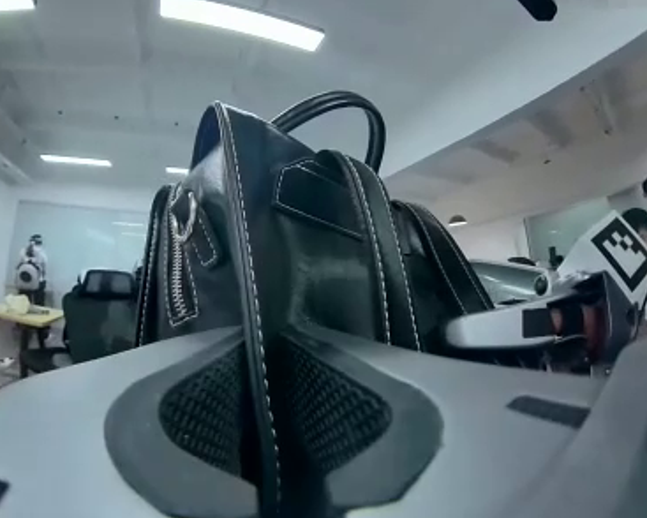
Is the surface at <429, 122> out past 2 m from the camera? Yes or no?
Yes
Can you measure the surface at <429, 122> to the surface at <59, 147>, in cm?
I get 630.8 cm.
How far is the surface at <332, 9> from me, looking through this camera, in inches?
The camera is 79.0 in from the surface at <332, 9>.
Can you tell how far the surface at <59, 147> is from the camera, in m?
It's roughly 3.241 m from the lens.
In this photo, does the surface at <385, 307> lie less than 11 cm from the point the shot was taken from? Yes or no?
No
